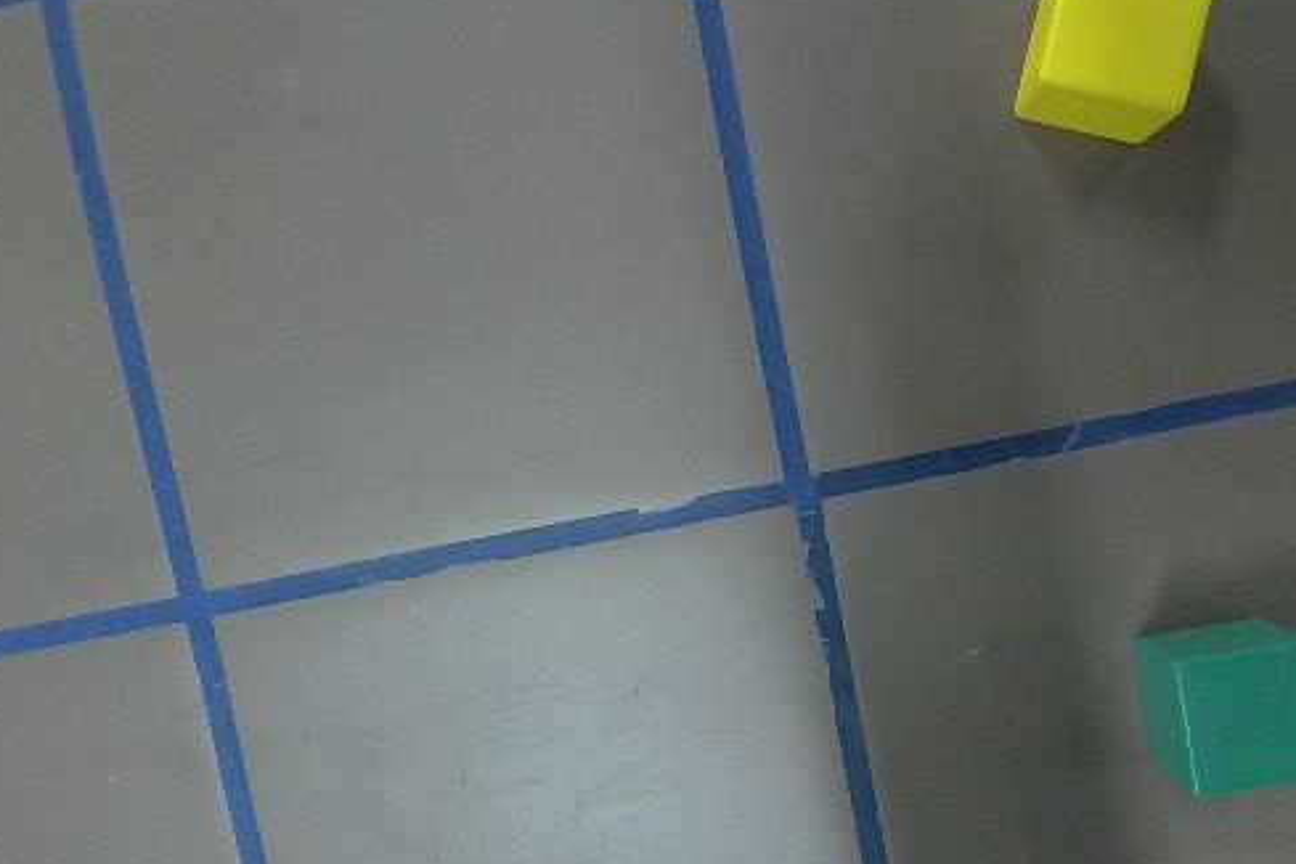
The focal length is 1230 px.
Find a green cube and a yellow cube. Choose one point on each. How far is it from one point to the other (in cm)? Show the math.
Green cube: at (1236, 714), depth: about 42.3 cm
Yellow cube: at (1125, 6), depth: about 39.8 cm
Gap in the image plane: about 23.7 cm
Depth gap = 42.3 - 39.8 = 2.5 cm
Distance = sqrt(gap in the image plane^2 + depth gap^2) = sqrt(23.7^2 + 2.5^2) = 23.8 cm
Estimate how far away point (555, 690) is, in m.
0.476
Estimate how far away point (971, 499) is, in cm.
46.6
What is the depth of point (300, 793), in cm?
48.2
